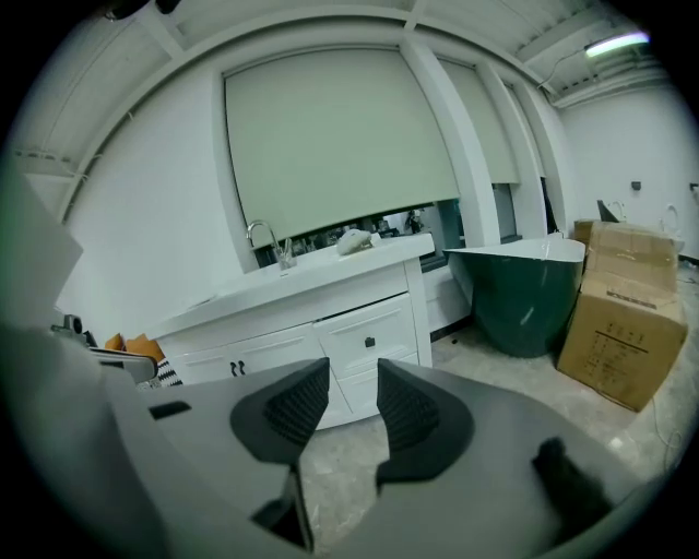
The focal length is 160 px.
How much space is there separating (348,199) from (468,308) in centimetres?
114.9

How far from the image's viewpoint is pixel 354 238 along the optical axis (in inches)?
29.29

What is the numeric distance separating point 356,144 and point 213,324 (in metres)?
1.260

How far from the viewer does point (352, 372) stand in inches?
19.81

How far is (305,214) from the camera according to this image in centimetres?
100.2

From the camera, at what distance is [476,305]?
0.786 meters

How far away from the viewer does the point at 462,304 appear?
104.9 centimetres

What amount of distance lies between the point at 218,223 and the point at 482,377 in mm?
1691

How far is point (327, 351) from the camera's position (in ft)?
1.551

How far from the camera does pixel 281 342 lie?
45.4cm

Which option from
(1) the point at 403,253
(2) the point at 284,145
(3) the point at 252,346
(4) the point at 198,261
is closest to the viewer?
(1) the point at 403,253

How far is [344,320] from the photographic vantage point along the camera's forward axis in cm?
45.6

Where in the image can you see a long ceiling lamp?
(612, 44)

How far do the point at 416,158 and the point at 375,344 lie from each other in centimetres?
126.3

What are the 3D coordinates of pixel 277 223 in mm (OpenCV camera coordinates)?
(-480, -366, 992)

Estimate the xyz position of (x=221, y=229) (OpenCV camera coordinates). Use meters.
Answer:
(-0.735, -0.279, 0.767)

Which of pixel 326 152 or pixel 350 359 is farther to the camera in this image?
pixel 326 152
